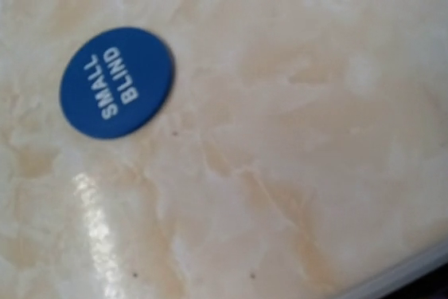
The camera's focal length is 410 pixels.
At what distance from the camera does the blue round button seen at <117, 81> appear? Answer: 6.1 inches
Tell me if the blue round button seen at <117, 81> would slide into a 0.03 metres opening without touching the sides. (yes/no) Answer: no
